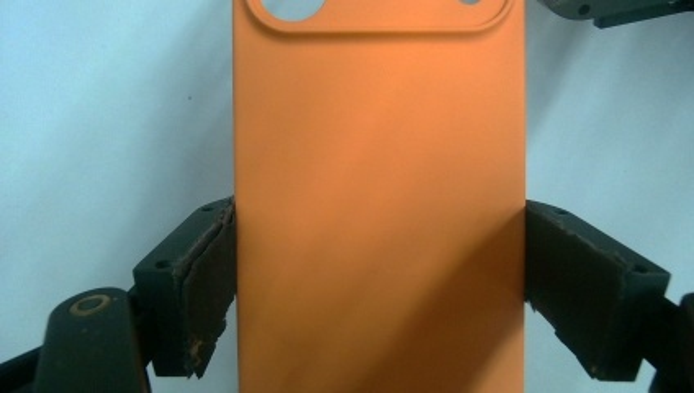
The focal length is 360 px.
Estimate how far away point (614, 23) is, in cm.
11.6
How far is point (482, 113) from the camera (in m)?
0.080
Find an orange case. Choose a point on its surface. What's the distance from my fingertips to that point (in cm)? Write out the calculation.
Where the fingertips would meet: pixel (377, 220), depth ≈ 11.4 cm
Orange case: pixel (378, 110), depth ≈ 7.9 cm
Ahead = object depth - fingertip depth = 7.9 - 11.4 = -3.5 cm
Right of the fingertips ≈ -0.2 cm
Down from the fingertips ≈ -2.7 cm
Distance = sqrt(ahead^2 + right^2 + down^2) = sqrt((-3.5)^2 + (-0.2)^2 + (-2.7)^2) = 4.4 cm
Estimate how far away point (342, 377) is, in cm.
8.1
